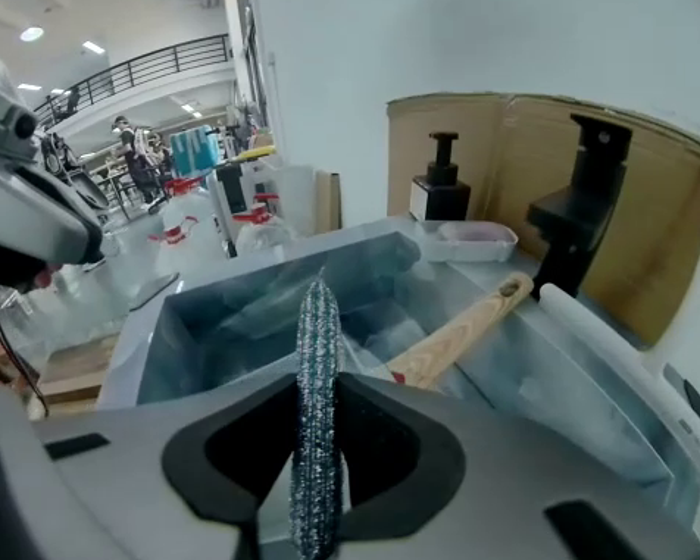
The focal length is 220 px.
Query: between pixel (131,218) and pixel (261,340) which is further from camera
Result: Pixel (131,218)
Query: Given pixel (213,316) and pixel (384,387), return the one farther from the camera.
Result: Pixel (213,316)
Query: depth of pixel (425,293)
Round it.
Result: 0.32 metres
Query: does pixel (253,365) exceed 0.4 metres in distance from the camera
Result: No
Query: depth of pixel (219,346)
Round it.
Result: 0.30 metres
